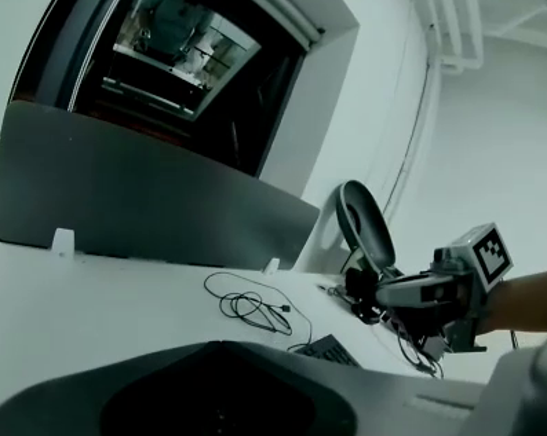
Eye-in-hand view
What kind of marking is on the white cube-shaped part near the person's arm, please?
A black and white square marker pattern
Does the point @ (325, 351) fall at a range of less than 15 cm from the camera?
No.
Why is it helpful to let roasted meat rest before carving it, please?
Resting lets the juices settle back through the meat, so less is lost when it is cut.
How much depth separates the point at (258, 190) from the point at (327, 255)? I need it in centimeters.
59.1 cm.
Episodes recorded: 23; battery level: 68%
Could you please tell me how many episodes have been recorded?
23 episodes have been recorded.
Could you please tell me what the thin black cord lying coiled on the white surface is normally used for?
A cable like that is normally used to carry power or data between devices.
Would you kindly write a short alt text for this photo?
A tilted wide-angle view of a white surface with a black cable and a hand-held device with a square marker, beside a dark-framed opening.
